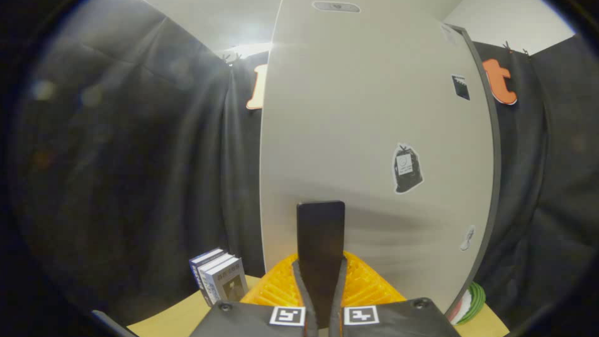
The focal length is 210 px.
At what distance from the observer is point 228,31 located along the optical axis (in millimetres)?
1718

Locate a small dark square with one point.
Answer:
[460,87]

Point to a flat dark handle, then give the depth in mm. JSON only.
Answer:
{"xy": [320, 235], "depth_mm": 120}

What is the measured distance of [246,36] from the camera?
6.108 ft

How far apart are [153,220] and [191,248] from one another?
27.0 cm

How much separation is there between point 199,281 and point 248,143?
2.433 feet

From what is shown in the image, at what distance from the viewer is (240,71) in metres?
1.065

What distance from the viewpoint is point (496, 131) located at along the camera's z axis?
190 mm

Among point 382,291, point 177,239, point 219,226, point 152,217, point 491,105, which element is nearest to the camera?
point 382,291

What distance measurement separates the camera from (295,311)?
6.6cm

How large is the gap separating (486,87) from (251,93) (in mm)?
1050

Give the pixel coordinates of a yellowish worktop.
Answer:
(175,326)

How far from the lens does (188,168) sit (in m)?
0.856

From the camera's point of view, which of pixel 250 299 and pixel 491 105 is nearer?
pixel 250 299

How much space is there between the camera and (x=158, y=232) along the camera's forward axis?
2.148 ft

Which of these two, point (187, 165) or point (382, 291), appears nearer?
point (382, 291)

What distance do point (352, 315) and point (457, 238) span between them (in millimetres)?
215

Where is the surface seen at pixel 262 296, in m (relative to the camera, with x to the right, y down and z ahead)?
(-0.021, 0.073, 0.083)

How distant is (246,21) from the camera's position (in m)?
1.598

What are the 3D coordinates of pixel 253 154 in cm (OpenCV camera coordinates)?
(-22.7, -8.0, 99.0)
